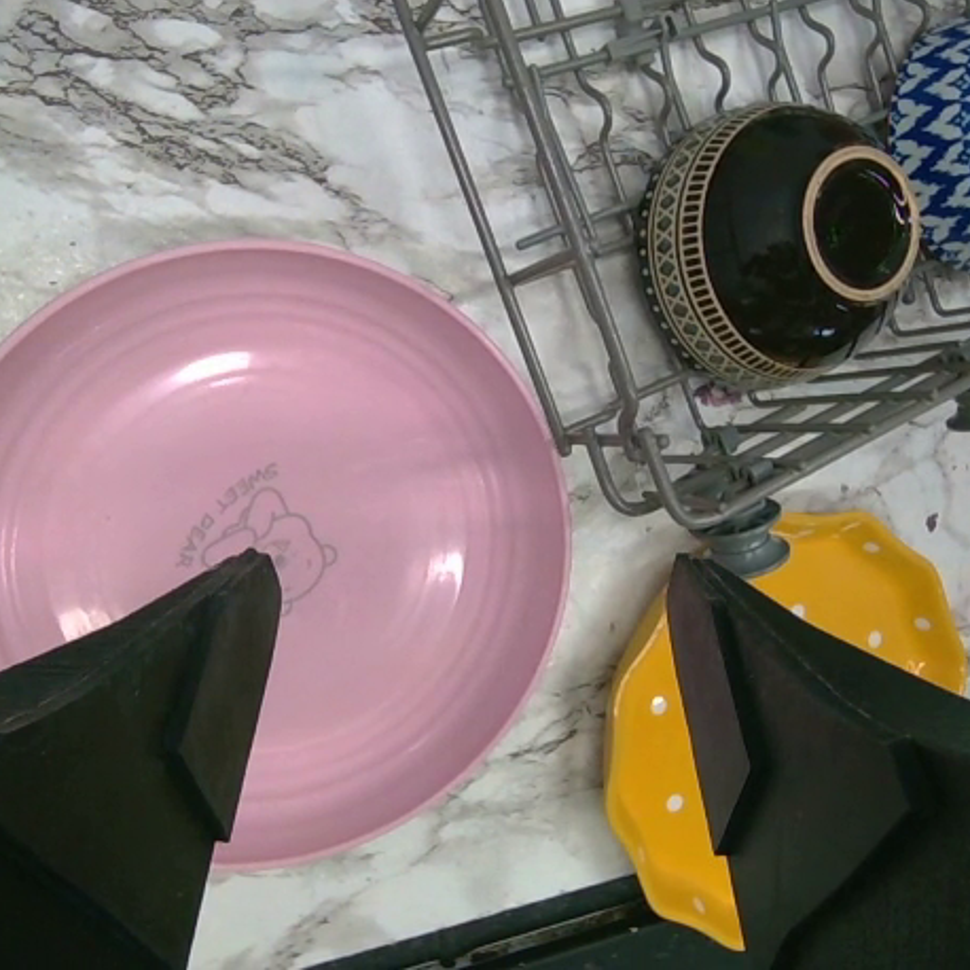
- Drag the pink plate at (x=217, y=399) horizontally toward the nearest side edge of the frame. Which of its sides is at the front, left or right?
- left
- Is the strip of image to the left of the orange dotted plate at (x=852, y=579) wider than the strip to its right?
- yes
